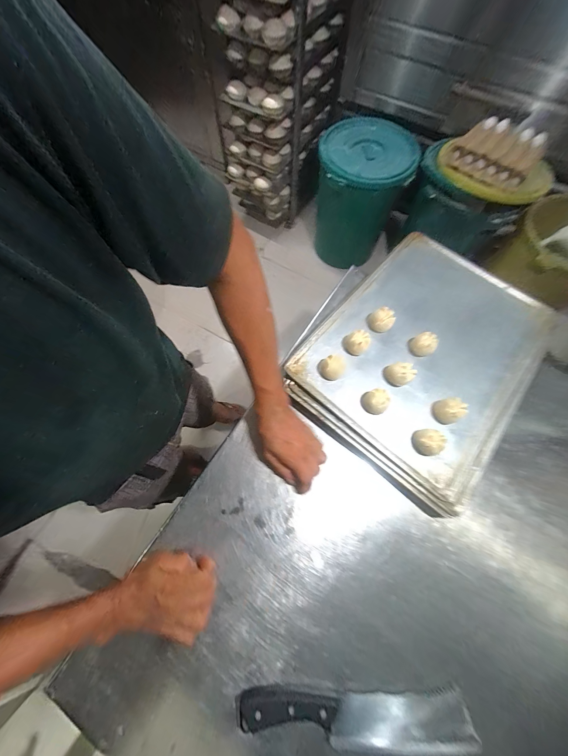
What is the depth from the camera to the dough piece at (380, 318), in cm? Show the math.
Edges: (365, 320), (395, 320)
Actual size across the line of sight: about 5.4 cm
Size in the image = 395 - 365 = 30 px
Focal length: about 260 px
Depth = focal length * actual size / size in the image = 260 * 5.4 / 30 = 46.8 cm
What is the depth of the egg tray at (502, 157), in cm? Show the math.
Edges: (453, 140), (532, 170)
Actual size across the line of sight: about 32.4 cm
Size in the image = sqrt((532 - 453)^2 + (170 - 140)^2) = 85 px
Depth = focal length * actual size / size in the image = 260 * 32.4 / 85 = 99.1 cm
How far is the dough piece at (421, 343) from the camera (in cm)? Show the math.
Edges: (407, 344), (438, 344)
Actual size across the line of sight: about 5.5 cm
Size in the image = 438 - 407 = 31 px
Depth = focal length * actual size / size in the image = 260 * 5.5 / 31 = 46.1 cm
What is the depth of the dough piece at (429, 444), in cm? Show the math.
Edges: (411, 441), (447, 441)
Actual size across the line of sight: about 5.7 cm
Size in the image = 447 - 411 = 36 px
Depth = focal length * actual size / size in the image = 260 * 5.7 / 36 = 41.2 cm
